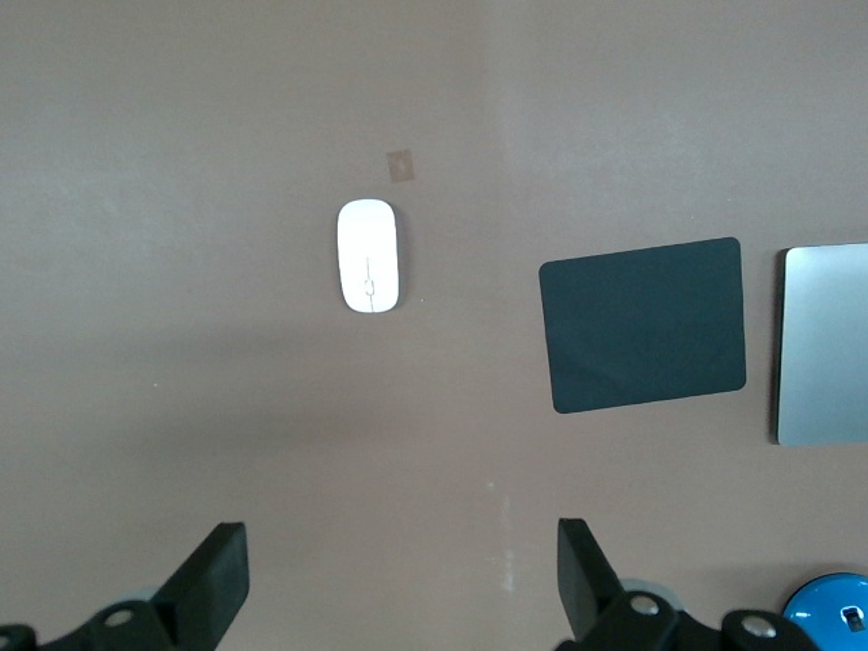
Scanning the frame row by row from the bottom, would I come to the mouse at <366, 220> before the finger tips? No.
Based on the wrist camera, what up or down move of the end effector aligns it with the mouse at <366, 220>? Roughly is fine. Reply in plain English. In gripper coordinates, the vertical delta from the gripper's pointing axis to the mouse at <366, 220> is 0.14 m up.
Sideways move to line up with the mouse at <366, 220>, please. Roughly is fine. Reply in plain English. I need to move sideways to line up with the mouse at <366, 220>, and the move is 0.06 m to the left.
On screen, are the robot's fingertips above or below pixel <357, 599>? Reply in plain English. In the picture, the robot's fingertips are above pixel <357, 599>.
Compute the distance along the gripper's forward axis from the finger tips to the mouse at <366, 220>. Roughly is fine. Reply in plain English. Along the gripper's pointing direction, the mouse at <366, 220> lies ahead of the fingertips by 0.37 m.
